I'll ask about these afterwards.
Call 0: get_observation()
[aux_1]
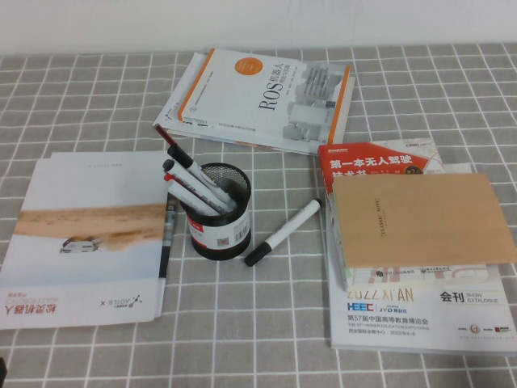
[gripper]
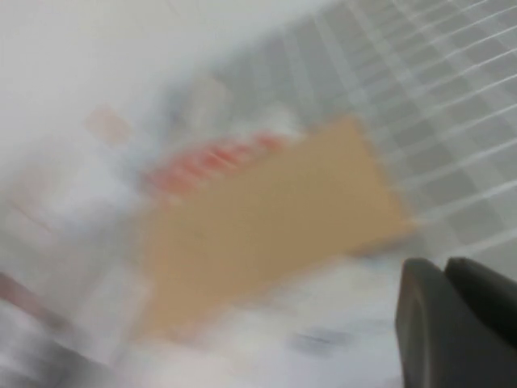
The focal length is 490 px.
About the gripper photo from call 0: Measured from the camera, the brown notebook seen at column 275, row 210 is thirty-four centimetres away.
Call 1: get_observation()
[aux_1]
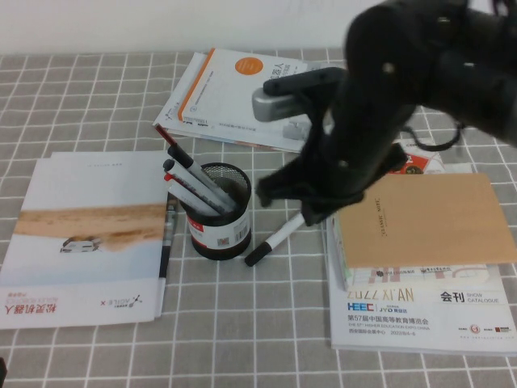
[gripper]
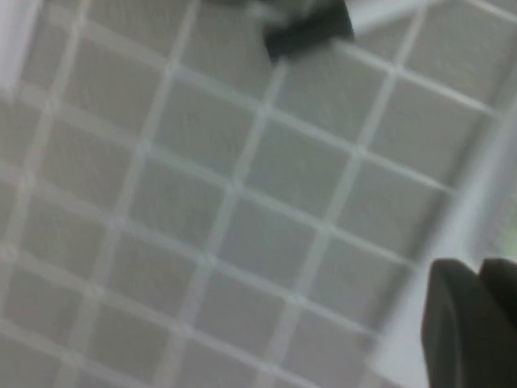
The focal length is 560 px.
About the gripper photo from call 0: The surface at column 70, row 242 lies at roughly fifty-five centimetres from the camera.
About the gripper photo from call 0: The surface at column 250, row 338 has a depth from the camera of thirty centimetres.
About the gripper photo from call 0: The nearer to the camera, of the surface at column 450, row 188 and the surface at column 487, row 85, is the surface at column 450, row 188.
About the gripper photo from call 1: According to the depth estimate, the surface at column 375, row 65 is twenty-five centimetres from the camera.
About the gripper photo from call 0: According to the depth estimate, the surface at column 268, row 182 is thirty-seven centimetres from the camera.
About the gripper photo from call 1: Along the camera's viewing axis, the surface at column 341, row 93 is twenty-six centimetres out.
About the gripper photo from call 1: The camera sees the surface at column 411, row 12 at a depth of twenty-five centimetres.
